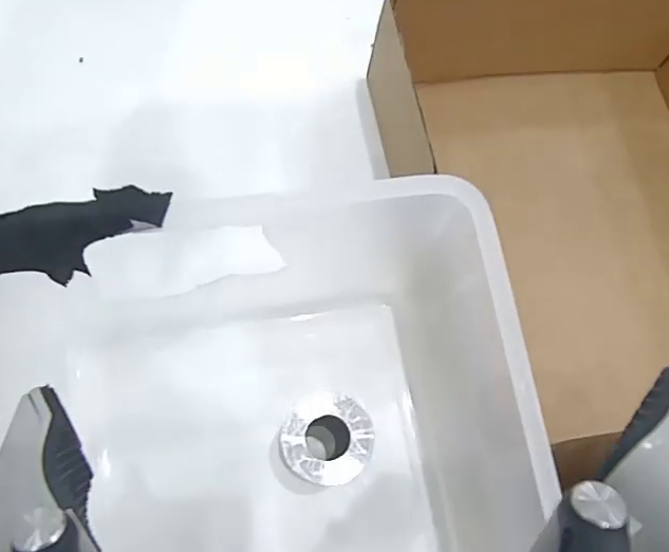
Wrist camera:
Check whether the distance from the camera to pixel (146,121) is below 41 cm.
yes
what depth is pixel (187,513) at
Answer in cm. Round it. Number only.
23
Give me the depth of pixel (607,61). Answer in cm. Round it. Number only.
34
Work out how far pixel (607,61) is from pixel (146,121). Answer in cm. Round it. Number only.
29
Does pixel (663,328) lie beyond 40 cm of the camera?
no
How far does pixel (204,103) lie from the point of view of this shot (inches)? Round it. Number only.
12
